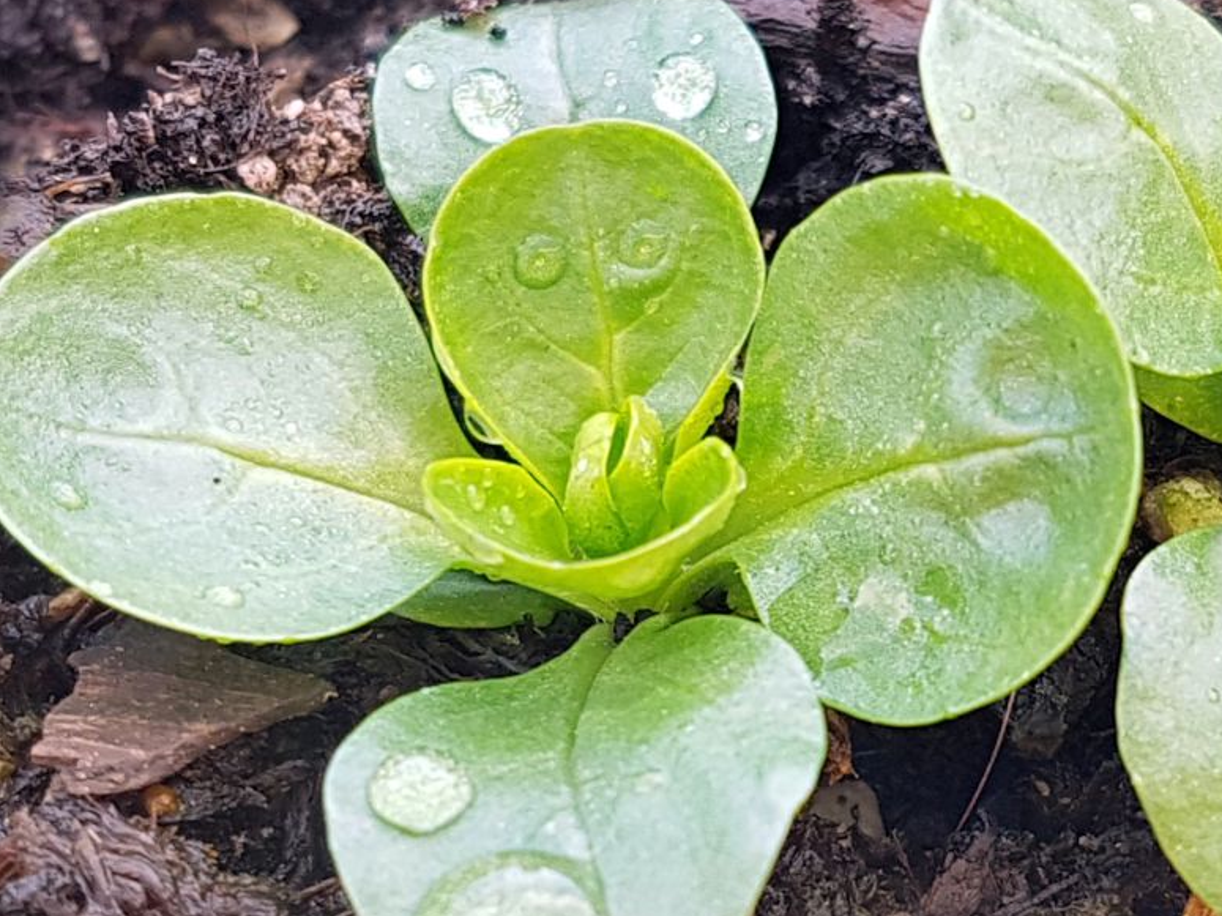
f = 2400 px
**Say the depth of the oval green leaf at <929, 451>.
(A) 1 centimeter
(B) 10 centimeters
(C) 2 centimeters
(D) 4 centimeters**
B

**Say the depth of the piece of bark at <161, 708>.
(A) 23 centimeters
(B) 5 centimeters
(C) 10 centimeters
(D) 49 centimeters**
C

**Say the depth of the rosette of leaves at <592, 500>.
(A) 3 centimeters
(B) 10 centimeters
(C) 6 centimeters
(D) 2 centimeters**
B

**Say the depth of pixel <651, 860>.
(A) 9 centimeters
(B) 15 centimeters
(C) 27 centimeters**
A

**Say the depth of pixel <1016, 822>.
(A) 49 centimeters
(B) 23 centimeters
(C) 11 centimeters**
C

**Say the depth of pixel <55, 666>.
(A) 102 centimeters
(B) 48 centimeters
(C) 23 centimeters
(D) 11 centimeters**
D

**Does pixel <1087, 893> fall at a range of less than 20 centimeters from the camera?
(A) Yes
(B) No**
A

**I'd like to know the distance between the piece of bark at <161, 708> and the oval green leaf at <929, 451>.
(A) 2 centimeters
(B) 4 centimeters
(C) 1 centimeter**
B

